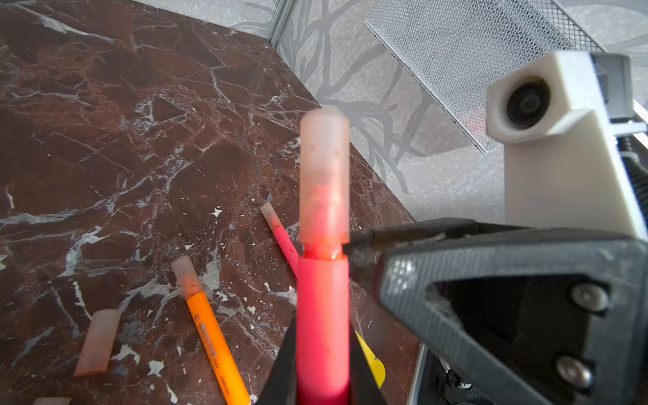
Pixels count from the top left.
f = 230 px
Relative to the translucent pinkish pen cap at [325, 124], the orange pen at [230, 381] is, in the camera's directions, 7 cm left, 15 cm down and 12 cm forward.
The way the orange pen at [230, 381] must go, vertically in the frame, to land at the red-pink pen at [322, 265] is up.
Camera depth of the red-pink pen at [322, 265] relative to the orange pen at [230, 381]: closer.
